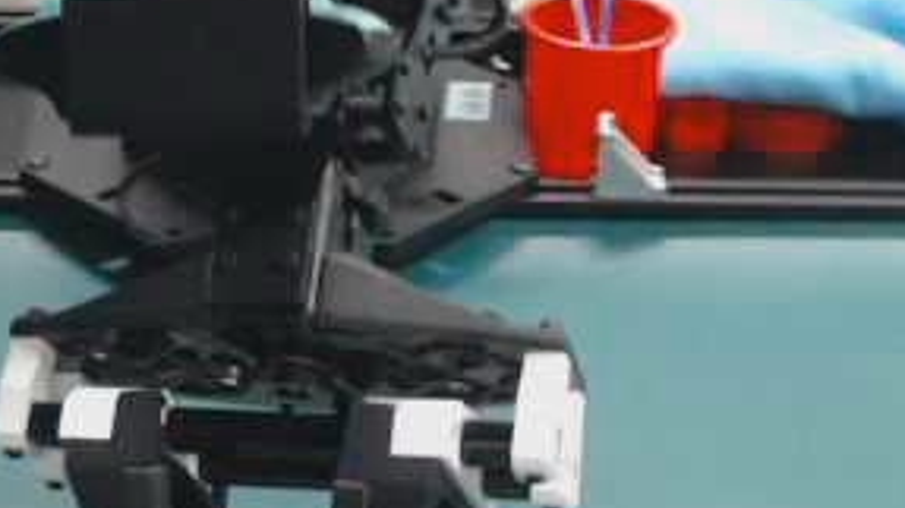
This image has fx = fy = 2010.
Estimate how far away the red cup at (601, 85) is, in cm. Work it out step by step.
Physical span: about 5.5 cm
Edge pixels: (521, 85), (660, 85)
Apparent span = 660 - 521 = 139 px
Distance from the camera = focal length * physical span / apparent span = 2010 * 5.5 / 139 = 79.5 cm
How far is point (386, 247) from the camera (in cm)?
74.8
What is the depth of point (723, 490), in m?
0.637
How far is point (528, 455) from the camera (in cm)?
42.7
